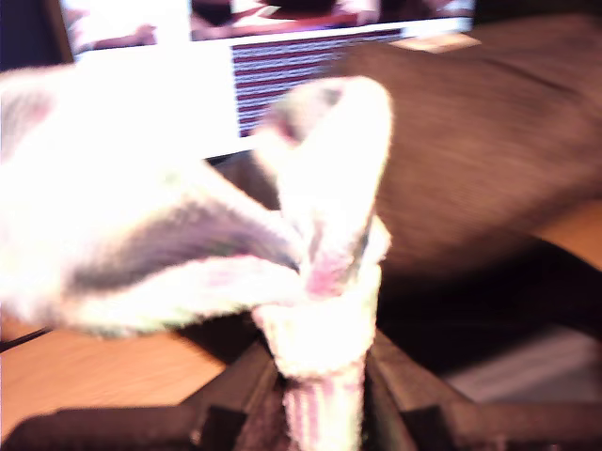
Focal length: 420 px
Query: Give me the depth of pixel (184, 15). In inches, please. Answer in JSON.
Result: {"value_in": 18.7}
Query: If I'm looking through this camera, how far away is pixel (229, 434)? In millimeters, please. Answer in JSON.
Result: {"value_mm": 66}
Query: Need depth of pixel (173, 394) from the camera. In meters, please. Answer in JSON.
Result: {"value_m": 0.405}
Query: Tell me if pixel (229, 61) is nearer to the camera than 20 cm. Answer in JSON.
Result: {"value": false}
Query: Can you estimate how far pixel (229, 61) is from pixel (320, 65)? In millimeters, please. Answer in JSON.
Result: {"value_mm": 125}
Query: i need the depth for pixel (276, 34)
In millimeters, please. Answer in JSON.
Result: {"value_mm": 525}
